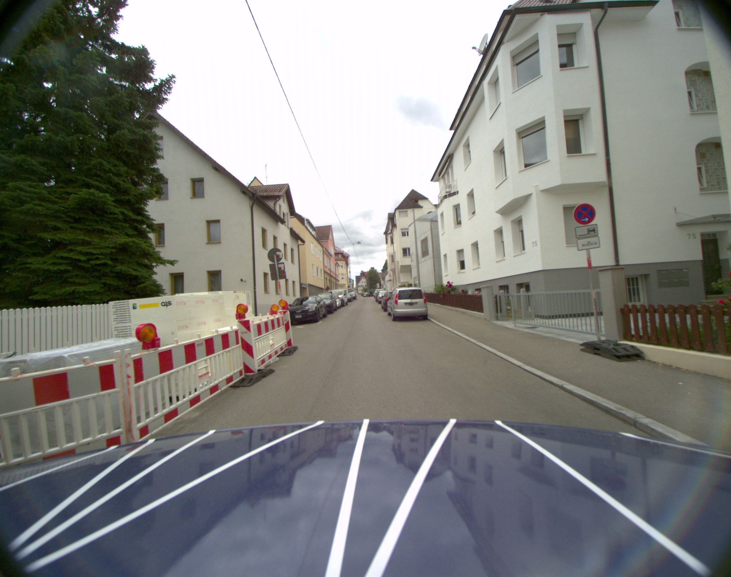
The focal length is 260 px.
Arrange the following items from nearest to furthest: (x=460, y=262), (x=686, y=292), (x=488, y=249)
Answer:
(x=686, y=292), (x=488, y=249), (x=460, y=262)

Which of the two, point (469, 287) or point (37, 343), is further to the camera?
point (469, 287)

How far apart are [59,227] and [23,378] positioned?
6396mm

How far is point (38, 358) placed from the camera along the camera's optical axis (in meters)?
5.33

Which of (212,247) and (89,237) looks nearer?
(89,237)

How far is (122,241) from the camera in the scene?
7498 mm

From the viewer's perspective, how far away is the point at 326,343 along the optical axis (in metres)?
8.45

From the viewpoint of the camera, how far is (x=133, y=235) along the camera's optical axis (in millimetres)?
8272

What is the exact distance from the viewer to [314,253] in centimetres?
3245

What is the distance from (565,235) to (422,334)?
651cm

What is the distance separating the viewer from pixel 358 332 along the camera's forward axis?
10.3 meters

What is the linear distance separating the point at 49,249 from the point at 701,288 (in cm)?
2074

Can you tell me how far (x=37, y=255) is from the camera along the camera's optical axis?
21.3 feet

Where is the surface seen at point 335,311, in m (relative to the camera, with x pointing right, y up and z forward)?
(-2.66, -1.73, 21.96)

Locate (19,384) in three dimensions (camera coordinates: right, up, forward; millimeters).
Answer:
(-3536, -944, 2608)

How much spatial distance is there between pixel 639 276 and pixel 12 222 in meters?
18.7

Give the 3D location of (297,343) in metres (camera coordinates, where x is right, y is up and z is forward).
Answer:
(-2.40, -1.81, 8.88)

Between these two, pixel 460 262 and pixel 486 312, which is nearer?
pixel 486 312

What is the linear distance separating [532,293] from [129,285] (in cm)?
1388

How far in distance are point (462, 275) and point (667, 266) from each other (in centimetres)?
924

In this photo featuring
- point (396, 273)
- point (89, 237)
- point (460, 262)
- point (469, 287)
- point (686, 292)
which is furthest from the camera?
point (396, 273)

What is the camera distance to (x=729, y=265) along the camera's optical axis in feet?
16.4

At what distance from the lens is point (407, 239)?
40.8 meters
